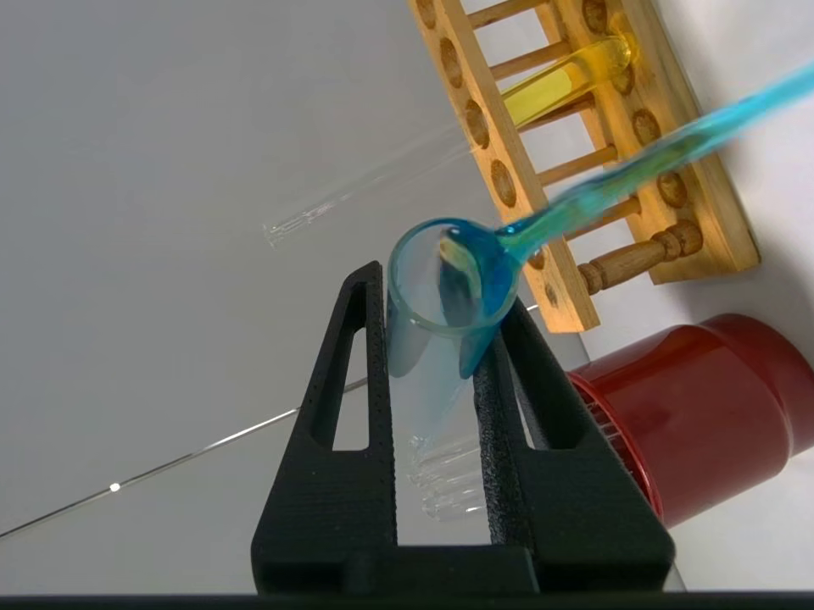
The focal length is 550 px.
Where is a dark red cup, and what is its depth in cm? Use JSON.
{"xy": [704, 396], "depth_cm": 22.6}
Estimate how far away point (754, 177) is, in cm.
22.0
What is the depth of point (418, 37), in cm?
45.2
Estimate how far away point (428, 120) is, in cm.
44.9
